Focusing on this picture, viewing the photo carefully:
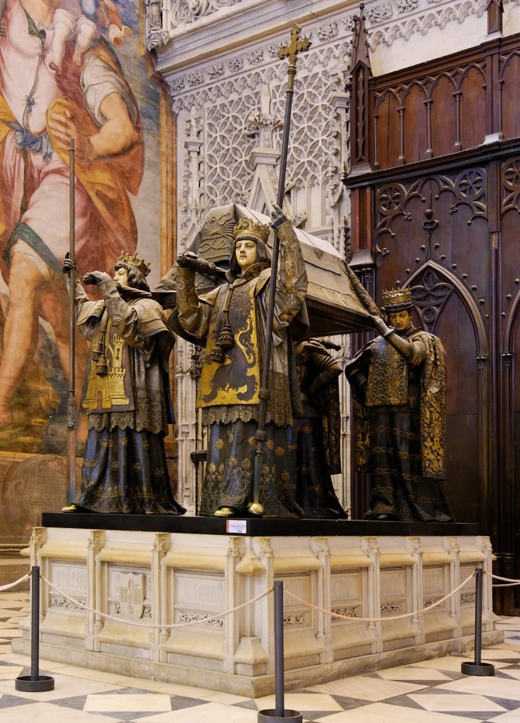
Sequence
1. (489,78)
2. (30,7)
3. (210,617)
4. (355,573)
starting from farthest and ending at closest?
(30,7), (489,78), (355,573), (210,617)

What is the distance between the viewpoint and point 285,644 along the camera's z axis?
17.4 feet

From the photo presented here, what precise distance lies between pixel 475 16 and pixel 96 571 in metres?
8.21

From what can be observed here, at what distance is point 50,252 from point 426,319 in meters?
5.04

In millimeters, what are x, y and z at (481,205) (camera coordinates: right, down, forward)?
(2474, -1737, 10047)

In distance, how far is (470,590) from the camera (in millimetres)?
7434

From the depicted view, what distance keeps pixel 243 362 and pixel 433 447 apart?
7.35ft

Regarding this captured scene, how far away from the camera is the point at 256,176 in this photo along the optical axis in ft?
41.0

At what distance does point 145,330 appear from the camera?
6.71m

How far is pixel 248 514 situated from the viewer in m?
5.76

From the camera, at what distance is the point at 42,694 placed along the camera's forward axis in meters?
5.06

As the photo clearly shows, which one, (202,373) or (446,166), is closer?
(202,373)

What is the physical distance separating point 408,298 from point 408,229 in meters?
2.85

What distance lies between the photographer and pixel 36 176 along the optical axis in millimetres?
11906

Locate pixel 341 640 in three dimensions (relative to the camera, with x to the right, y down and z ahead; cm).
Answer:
(53, 181, 583)

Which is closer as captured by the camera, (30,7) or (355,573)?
(355,573)

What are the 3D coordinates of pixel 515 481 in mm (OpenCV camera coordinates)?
(2703, 1273, 9523)

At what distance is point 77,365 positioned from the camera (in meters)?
12.1

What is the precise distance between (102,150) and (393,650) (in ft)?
29.2

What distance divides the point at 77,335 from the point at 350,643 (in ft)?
24.3

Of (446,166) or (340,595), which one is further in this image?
(446,166)

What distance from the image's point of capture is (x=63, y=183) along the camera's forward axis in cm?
1227

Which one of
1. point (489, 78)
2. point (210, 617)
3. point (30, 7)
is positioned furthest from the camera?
point (30, 7)
